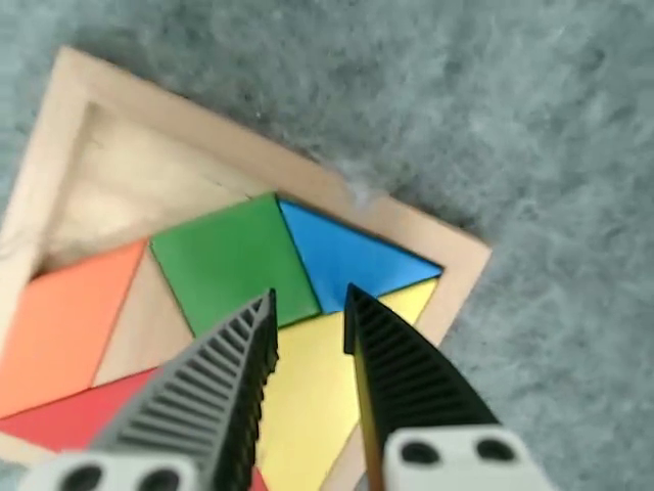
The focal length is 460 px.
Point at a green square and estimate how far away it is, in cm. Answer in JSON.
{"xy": [230, 261], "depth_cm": 12.4}
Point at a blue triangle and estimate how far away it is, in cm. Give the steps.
Location: (347, 261)
Edge pixels: (329, 312), (362, 233)
Apparent size = √((362 - 329)² + (312 - 233)²) = 86 px
True size ≈ 2.4 cm
Distance from the camera = focal length · true size / apparent size = 460 · 2.4 / 86 = 12.8 cm
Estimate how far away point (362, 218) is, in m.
0.12
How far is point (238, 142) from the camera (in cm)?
11.9
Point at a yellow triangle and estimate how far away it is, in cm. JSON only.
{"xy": [308, 393], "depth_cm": 13.5}
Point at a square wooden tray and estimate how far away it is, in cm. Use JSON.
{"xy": [390, 217], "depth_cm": 12.4}
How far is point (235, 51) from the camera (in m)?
0.12
